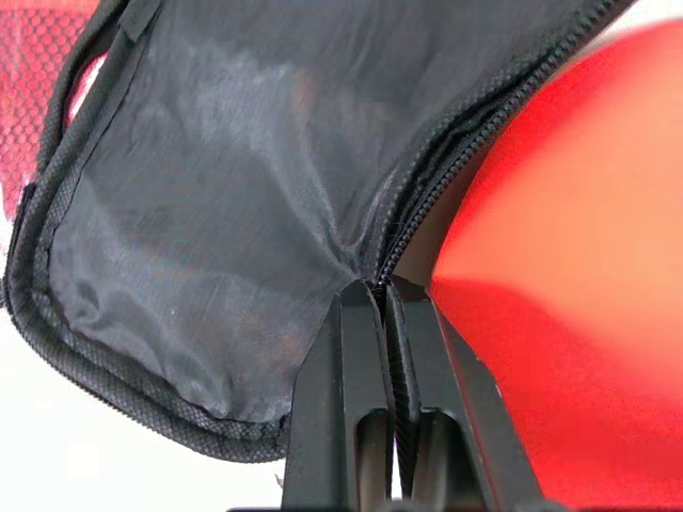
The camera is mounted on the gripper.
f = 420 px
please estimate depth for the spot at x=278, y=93 The spot at x=278, y=93 sits about 12.0 centimeters away.
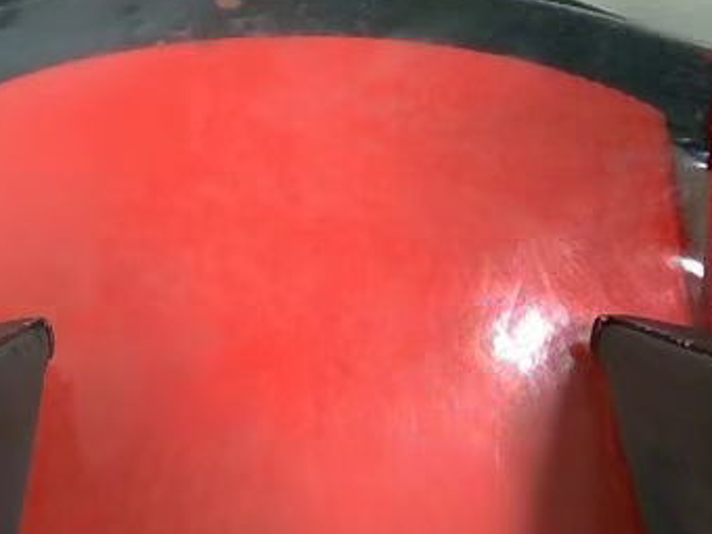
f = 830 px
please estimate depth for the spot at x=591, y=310 The spot at x=591, y=310 sits about 11.5 centimeters away.
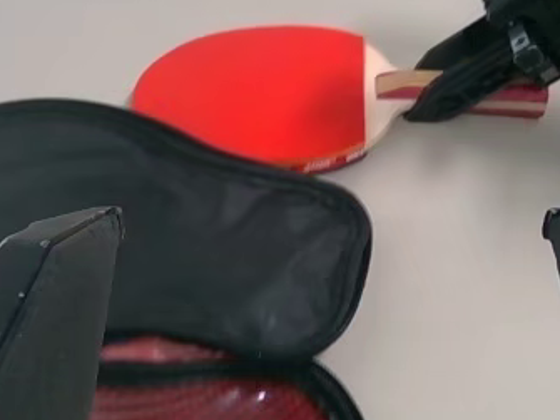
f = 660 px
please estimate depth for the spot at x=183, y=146 The spot at x=183, y=146 sits about 36.6 centimeters away.
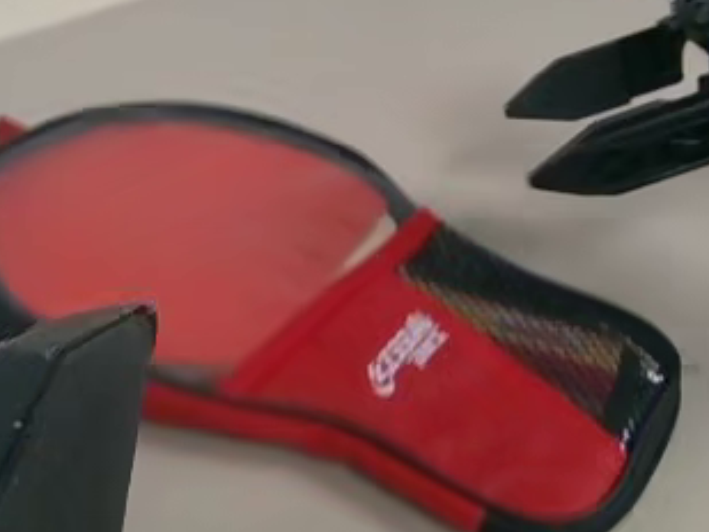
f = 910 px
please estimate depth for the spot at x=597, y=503 The spot at x=597, y=503 sits about 25.9 centimeters away.
